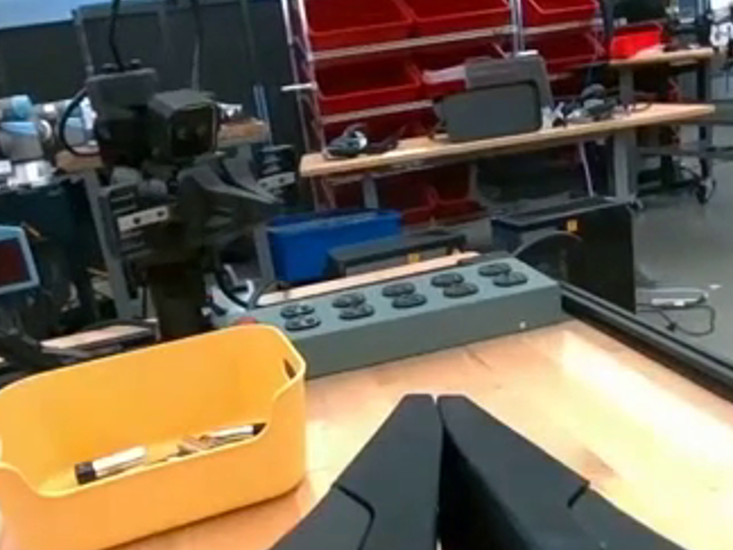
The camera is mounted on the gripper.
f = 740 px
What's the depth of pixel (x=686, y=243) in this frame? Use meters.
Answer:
3.70 metres
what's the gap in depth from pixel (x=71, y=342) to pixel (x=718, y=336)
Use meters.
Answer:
1.79 metres
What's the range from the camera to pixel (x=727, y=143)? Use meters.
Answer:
4.23 metres
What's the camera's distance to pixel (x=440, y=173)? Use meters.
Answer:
3.36 metres
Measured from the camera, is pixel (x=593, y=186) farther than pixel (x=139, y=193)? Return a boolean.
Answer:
true
